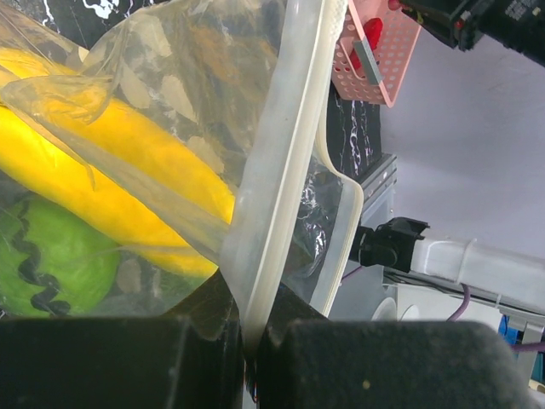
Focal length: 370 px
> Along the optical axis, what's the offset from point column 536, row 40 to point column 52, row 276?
That's about -195 mm.
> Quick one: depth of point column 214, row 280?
Somewhere near 102 mm.
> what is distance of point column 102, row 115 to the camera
The camera is 186 mm from point column 102, row 115.
